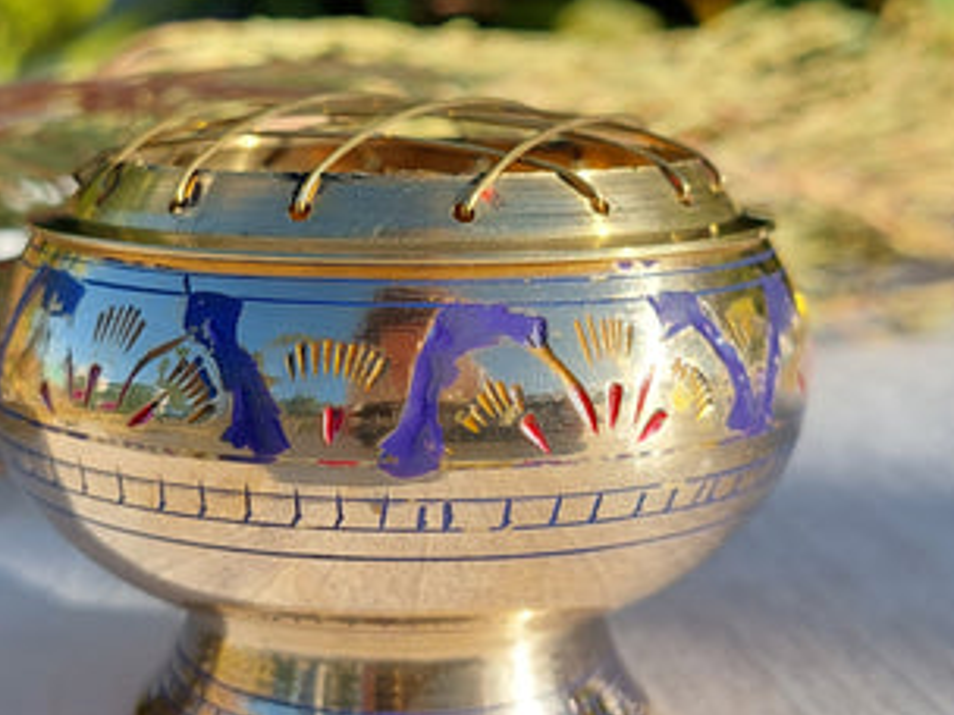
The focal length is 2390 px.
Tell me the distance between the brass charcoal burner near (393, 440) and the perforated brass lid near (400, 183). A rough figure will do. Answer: 2 cm.
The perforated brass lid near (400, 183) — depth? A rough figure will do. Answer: 21 cm.
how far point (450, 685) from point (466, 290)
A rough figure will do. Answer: 4 cm.
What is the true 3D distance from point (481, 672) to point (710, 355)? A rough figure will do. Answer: 4 cm.
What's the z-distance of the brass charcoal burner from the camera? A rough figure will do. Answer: 20 cm.
